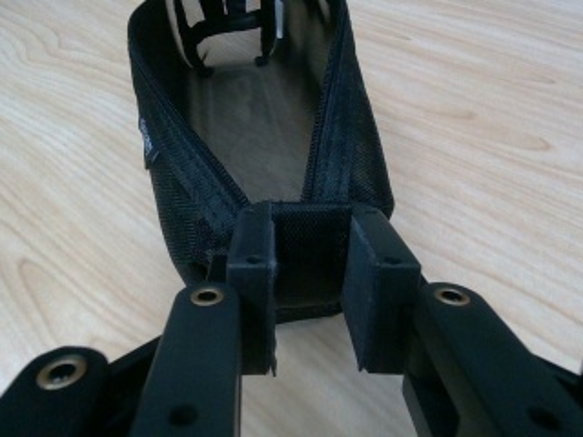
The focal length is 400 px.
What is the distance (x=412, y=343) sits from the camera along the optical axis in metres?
0.077

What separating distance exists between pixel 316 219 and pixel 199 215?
0.033m

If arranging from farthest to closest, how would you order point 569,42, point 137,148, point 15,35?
point 15,35, point 569,42, point 137,148

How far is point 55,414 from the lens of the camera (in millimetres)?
49

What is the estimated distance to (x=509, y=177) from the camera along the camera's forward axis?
206mm

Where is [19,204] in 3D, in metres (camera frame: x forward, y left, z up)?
(0.197, 0.142, 0.007)

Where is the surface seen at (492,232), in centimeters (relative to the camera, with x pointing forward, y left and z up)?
(18.4, -9.1, -0.6)

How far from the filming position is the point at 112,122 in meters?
0.239

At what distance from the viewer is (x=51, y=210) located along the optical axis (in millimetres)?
195

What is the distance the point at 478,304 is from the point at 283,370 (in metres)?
0.092

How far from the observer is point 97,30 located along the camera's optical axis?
0.317 metres

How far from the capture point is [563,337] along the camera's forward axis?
0.503 feet

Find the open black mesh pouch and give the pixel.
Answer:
[265,144]

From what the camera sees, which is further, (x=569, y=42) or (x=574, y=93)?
(x=569, y=42)

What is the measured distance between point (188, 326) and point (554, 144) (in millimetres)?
230

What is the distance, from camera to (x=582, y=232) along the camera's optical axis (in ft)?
0.603

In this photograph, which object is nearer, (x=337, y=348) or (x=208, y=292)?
(x=208, y=292)

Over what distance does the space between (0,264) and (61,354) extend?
0.151 meters
